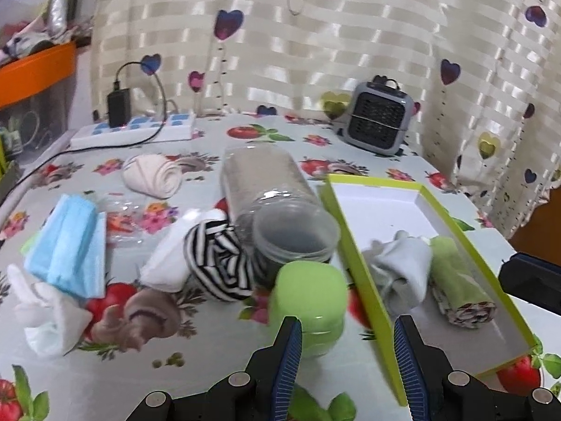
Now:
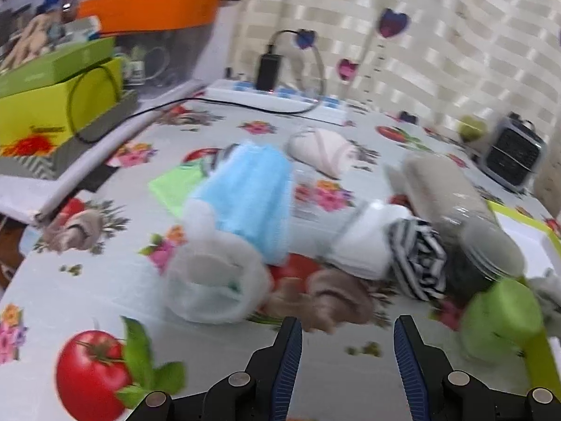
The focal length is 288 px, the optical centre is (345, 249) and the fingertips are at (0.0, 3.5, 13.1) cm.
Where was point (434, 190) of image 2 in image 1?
[241, 184]
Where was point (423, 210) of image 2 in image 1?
[233, 208]
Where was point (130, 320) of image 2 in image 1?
[16, 366]
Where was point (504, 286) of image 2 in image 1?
[285, 271]
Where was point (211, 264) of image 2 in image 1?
[35, 310]
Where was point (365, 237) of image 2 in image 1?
[169, 252]
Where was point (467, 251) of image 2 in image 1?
[258, 241]
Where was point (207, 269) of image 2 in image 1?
[35, 314]
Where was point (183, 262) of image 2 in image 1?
[21, 313]
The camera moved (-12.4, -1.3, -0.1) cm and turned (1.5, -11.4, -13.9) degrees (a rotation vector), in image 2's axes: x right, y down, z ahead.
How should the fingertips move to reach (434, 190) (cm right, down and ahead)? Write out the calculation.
Match in image 1: (241, 184)
Lens distortion: too large to triangulate
Depth ≈ 28.0 cm
Right of the camera ≈ 9.1 cm
Down from the camera ≈ -6.0 cm
Offset = (right, down, depth) - fingertips = (9.1, -6.0, 28.0) - (0.0, 3.5, 13.1) = (9.1, -9.5, 14.9) cm
Would the fingertips close on that exact spot? no
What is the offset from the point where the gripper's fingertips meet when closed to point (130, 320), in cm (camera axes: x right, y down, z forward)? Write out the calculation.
Match in image 1: (16, 366)
Lens distortion: too large to triangulate
Depth ≈ 15.1 cm
Right of the camera ≈ -14.6 cm
Down from the camera ≈ 4.8 cm
Offset = (right, down, depth) - fingertips = (-14.6, 4.8, 15.1) - (0.0, 3.5, 13.1) = (-14.6, 1.3, 2.0) cm
Would the fingertips close on that exact spot? no
